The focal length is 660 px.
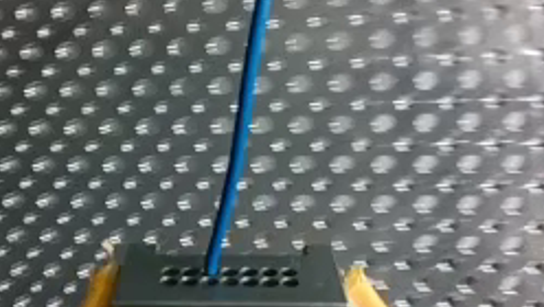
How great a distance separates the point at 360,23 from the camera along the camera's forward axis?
0.325 metres

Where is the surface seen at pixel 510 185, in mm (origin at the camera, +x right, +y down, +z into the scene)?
(113, 16, 325)

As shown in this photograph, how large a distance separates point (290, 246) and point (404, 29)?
0.393 feet

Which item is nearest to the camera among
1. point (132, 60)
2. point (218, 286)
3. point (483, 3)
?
point (218, 286)

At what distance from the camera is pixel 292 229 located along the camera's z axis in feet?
1.112

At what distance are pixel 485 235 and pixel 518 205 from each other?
21 mm

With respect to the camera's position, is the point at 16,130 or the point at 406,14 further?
the point at 16,130

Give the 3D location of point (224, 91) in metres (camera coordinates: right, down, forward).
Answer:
(-0.024, -0.031, 0.334)

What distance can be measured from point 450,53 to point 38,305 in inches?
10.06

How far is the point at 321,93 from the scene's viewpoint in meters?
0.329

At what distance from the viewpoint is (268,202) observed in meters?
0.340

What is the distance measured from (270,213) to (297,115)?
0.171ft

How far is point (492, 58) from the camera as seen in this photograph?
318 millimetres

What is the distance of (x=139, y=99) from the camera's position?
33.9 centimetres

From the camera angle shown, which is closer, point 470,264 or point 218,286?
point 218,286

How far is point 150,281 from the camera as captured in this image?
4.56 inches

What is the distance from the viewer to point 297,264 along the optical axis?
0.123 meters

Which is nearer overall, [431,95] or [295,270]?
[295,270]

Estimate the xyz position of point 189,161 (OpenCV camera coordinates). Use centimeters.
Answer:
(-4.3, 0.4, 34.1)

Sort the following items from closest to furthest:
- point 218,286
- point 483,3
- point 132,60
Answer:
point 218,286, point 483,3, point 132,60

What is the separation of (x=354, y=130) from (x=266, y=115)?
44 millimetres

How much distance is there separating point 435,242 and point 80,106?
19.5cm

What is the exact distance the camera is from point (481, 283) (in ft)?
1.091
